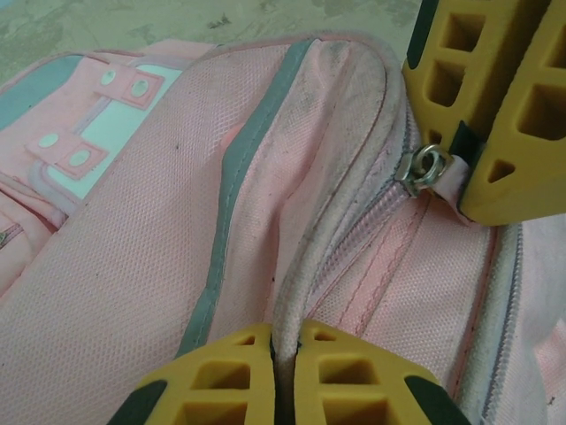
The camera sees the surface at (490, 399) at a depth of 9.3cm.
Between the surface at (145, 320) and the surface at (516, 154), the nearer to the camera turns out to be the surface at (516, 154).
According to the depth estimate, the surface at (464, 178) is 8.7cm from the camera.
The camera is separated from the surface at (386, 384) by 6.1cm.
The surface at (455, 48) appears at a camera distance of 8.9cm.
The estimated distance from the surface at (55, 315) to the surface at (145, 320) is 3.6cm.
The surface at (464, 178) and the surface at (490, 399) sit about 6.1cm from each other.
